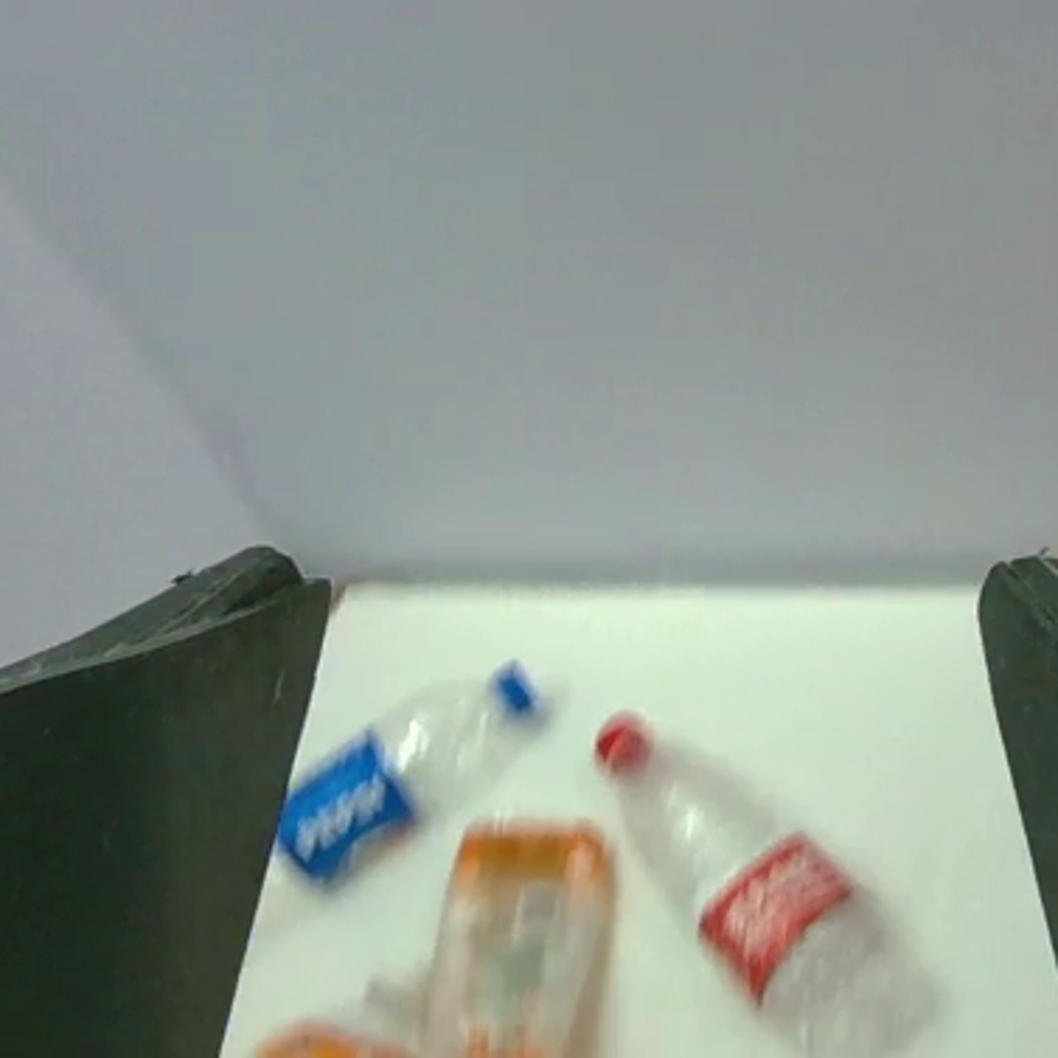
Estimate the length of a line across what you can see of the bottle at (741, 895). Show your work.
Actual size ≈ 6.7 cm
Edges: (700, 929), (811, 839)
Size in pixels = √((811 - 700)² + (929 - 839)²) = 143 px
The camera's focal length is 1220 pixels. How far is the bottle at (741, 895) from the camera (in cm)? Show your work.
Depth = focal length · actual size / size in pixels = 1220 · 6.7 / 143 = 57.2 cm
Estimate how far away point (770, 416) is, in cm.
70.4
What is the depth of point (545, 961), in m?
0.597
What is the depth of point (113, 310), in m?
0.817
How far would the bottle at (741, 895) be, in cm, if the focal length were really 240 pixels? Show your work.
Depth = focal length · actual size / size in pixels = 240 · 6.7 / 143 = 11.2 cm
